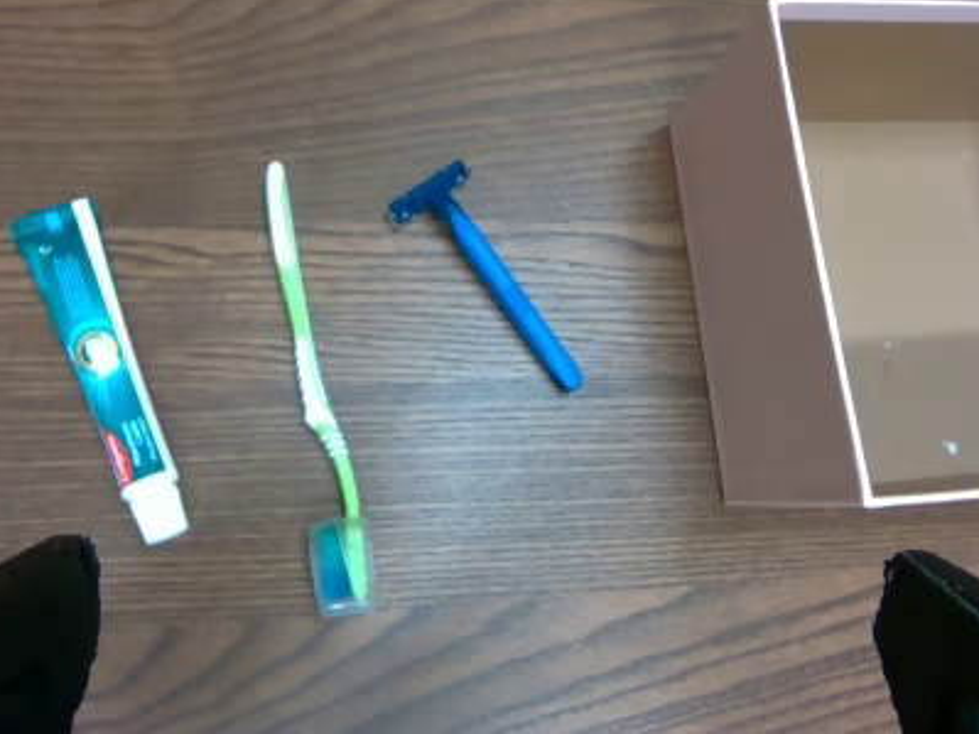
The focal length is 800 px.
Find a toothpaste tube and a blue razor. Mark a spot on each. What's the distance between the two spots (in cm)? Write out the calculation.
Toothpaste tube: at (57, 239), depth ~ 32.5 cm
Blue razor: at (428, 197), depth ~ 35.1 cm
Difference across the image ~ 15.1 cm
Depth difference = 35.1 - 32.5 = 2.6 cm
Straight-line distance = sqrt(difference across the image**2 + depth difference**2) = sqrt(15.1**2 + 2.6**2) = 15.3 cm
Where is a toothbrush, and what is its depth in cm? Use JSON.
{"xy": [339, 600], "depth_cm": 30.9}
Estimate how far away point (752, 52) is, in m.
0.310
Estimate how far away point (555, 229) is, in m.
0.370
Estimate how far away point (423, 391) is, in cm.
34.1
